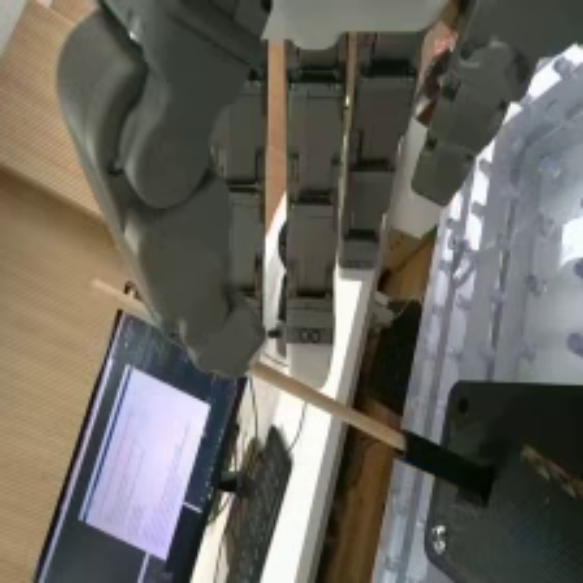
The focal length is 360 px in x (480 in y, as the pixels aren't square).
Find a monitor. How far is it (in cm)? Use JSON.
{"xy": [149, 459], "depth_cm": 80.5}
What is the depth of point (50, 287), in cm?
228.7
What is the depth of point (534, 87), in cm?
22.2
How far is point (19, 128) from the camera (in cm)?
216.3
